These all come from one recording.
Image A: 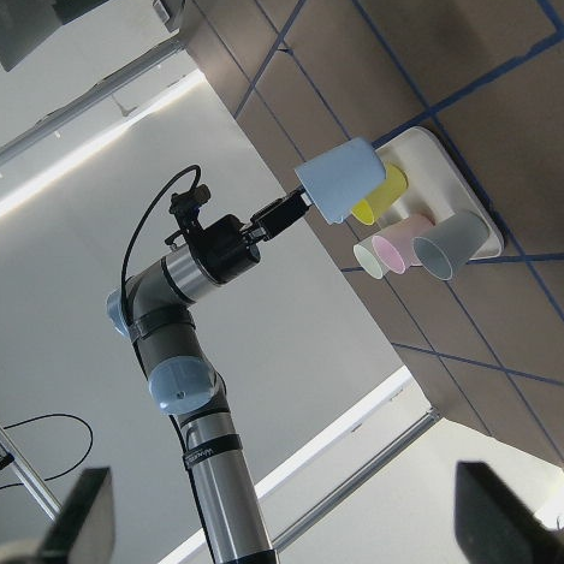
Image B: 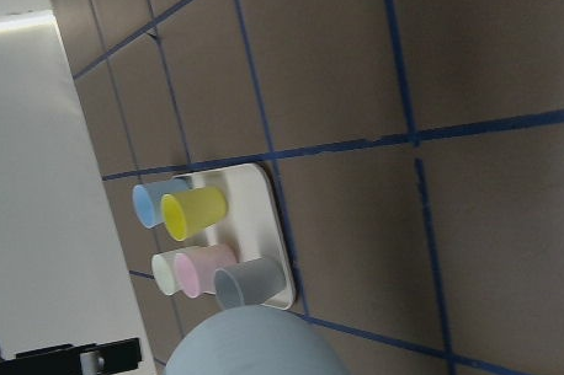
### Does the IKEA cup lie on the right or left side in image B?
left

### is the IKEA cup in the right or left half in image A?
right

